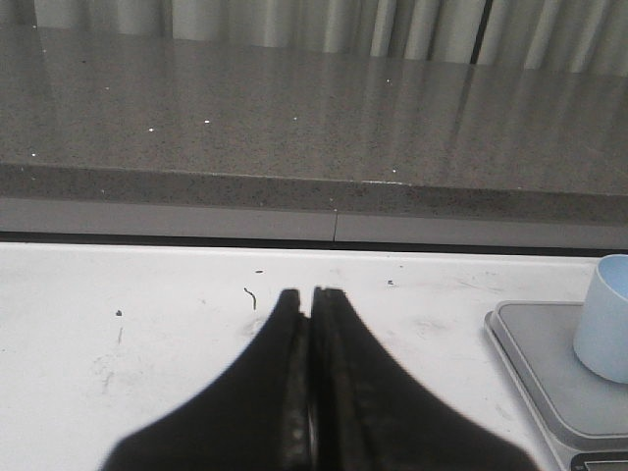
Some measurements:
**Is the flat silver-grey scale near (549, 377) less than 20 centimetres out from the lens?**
No

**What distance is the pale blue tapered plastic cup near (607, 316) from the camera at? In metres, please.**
It's about 0.365 metres away.

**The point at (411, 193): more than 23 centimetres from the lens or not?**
Yes

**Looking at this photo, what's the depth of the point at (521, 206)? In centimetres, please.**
56.2 centimetres from the camera.

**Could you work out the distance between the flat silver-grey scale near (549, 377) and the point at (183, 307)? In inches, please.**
They're about 12.9 inches apart.

